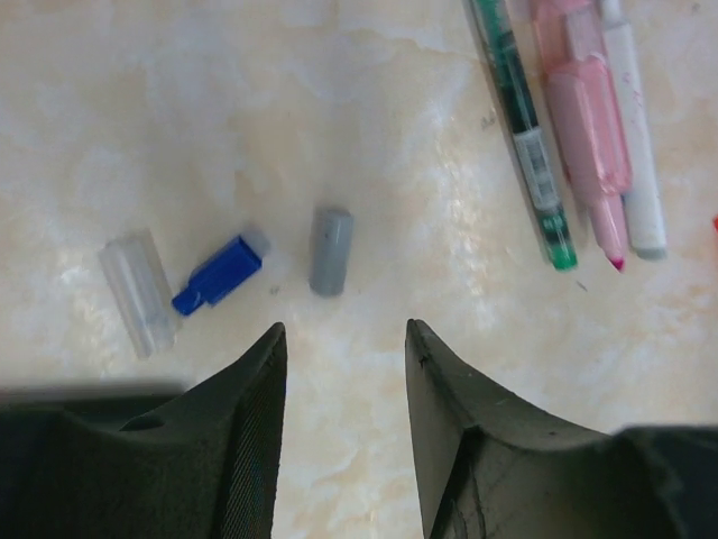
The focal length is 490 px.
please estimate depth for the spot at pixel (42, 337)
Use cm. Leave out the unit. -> 17.3
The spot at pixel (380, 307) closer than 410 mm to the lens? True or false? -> True.
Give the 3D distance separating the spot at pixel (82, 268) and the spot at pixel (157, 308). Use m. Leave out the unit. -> 0.029
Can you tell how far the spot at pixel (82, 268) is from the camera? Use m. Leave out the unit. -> 0.168
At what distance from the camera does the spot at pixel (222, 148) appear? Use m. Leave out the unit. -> 0.164
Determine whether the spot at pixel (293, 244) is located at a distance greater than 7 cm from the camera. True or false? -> True.
